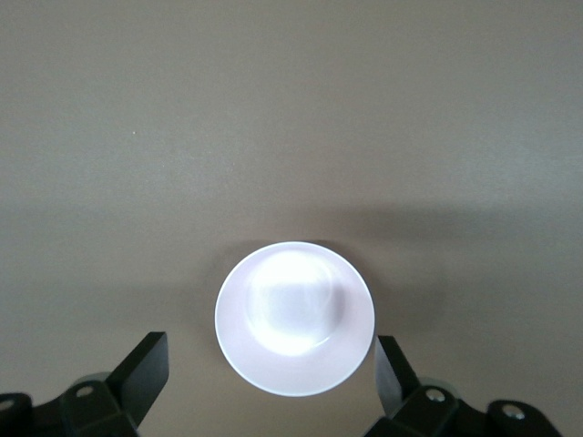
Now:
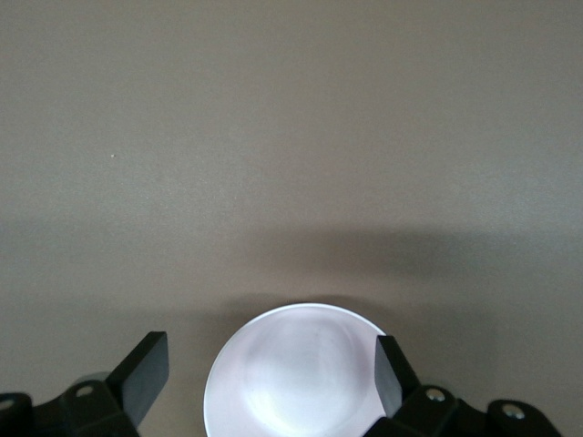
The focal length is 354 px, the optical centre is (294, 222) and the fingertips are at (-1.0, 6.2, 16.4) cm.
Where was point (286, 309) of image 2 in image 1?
[277, 250]
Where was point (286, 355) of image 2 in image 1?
[278, 287]
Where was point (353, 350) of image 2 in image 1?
[332, 284]
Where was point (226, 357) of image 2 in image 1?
[230, 286]
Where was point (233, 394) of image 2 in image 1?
[237, 316]
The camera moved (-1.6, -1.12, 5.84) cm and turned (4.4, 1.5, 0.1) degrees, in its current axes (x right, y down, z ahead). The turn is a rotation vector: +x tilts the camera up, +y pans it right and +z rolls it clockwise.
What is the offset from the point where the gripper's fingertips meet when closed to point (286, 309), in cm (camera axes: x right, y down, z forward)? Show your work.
Same point in image 1: (277, 250)
Lens distortion: small
With the camera's turn undone = (277, 250) rotated by (-4.4, -1.5, -0.1) degrees = (268, 278)
Shift in y = 278 - 309 = -31 px
Pixels from centre = 278 - 222 = 56 px
Depth = (focal length * move down - pixels from centre * move ahead) / shift = (354 * (-1.12) - 56 * 5.84) / (-31) = (-396.48 - 327.04) / (-31) = -723.52 / (-31) = 23.3 cm
Right of the camera = (x - centre x) * depth / focal length = (286 - 294) * 23.3 / 354 = -0.5 cm
Down from the camera = (y - centre y) * depth / focal length = (309 - 222) * 23.3 / 354 = 5.7 cm
From the fingertips = (right, down, depth) - fingertips = (-0.5, 5.7, 23.3) - (-1.0, 6.2, 16.4) = (0.5, -0.5, 6.9) cm
Would closing now pinch that exact spot? no
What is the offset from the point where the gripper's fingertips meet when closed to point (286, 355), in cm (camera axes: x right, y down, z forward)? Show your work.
Same point in image 1: (278, 287)
Lens distortion: small
With the camera's turn undone = (278, 287) rotated by (-4.4, -1.5, -0.1) degrees = (268, 316)
Shift in y = 316 - 355 = -39 px
Pixels from centre = 316 - 222 = 94 px
Depth = (focal length * move down - pixels from centre * move ahead) / shift = (354 * (-1.12) - 94 * 5.84) / (-39) = (-396.48 - 548.96) / (-39) = -945.44 / (-39) = 24.2 cm
Right of the camera = (x - centre x) * depth / focal length = (286 - 294) * 24.2 / 354 = -0.5 cm
Down from the camera = (y - centre y) * depth / focal length = (355 - 222) * 24.2 / 354 = 9.1 cm
From the fingertips = (right, down, depth) - fingertips = (-0.5, 9.1, 24.2) - (-1.0, 6.2, 16.4) = (0.5, 2.9, 7.8) cm
Would closing now pinch that exact spot? no
